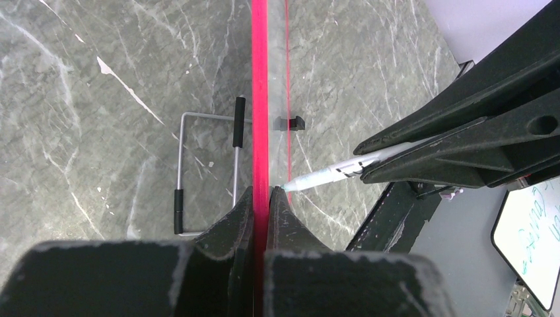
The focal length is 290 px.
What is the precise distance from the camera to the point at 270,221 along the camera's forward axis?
9.8 cm

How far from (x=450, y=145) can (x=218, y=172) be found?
289 millimetres

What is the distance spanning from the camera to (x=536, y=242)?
0.784 metres

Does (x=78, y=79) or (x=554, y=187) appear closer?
(x=78, y=79)

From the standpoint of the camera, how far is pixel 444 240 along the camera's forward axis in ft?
1.941

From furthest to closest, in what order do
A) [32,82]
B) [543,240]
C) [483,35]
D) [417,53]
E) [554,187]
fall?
[554,187] > [543,240] > [483,35] > [417,53] > [32,82]

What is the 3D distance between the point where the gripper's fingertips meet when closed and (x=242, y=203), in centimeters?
3.6

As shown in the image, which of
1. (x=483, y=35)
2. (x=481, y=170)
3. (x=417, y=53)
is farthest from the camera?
(x=483, y=35)

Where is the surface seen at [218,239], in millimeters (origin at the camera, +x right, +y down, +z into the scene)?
(-17, 22, 80)

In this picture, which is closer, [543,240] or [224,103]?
[224,103]

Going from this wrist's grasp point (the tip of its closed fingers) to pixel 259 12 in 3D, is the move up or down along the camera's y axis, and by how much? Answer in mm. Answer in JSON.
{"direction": "up", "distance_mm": 75}

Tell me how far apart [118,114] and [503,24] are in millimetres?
760

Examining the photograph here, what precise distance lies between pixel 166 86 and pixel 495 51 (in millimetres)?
327

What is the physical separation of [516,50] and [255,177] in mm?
131

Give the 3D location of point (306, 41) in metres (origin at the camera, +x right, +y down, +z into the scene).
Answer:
(0.043, -0.192, 0.458)

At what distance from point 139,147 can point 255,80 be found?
0.270m

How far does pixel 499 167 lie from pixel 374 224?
1.208ft

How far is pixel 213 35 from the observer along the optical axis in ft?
1.257

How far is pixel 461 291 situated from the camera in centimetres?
60.9

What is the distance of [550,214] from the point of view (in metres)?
0.838

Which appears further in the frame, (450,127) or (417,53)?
(417,53)

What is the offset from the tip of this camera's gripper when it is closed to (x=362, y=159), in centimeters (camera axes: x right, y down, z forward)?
(5.2, -1.8, 0.9)

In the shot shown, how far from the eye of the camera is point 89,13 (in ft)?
1.035

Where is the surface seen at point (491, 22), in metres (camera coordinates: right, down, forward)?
(0.463, -0.300, 0.614)

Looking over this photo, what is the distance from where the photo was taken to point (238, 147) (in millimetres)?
386

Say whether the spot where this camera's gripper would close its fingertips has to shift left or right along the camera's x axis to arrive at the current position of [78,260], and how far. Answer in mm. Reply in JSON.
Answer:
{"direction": "left", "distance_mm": 17}

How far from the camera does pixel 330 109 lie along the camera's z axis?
1.550ft
